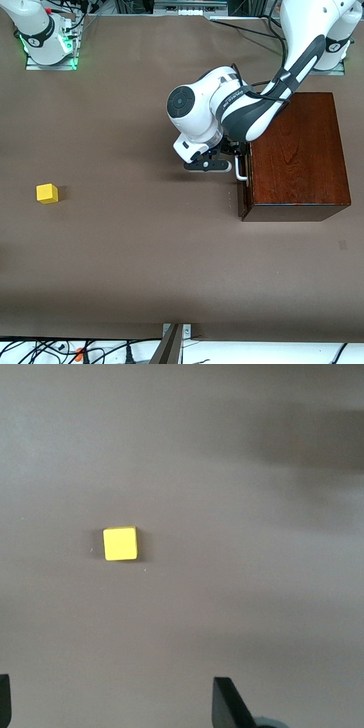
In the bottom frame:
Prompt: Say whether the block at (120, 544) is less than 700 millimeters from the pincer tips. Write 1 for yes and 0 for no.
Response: 1

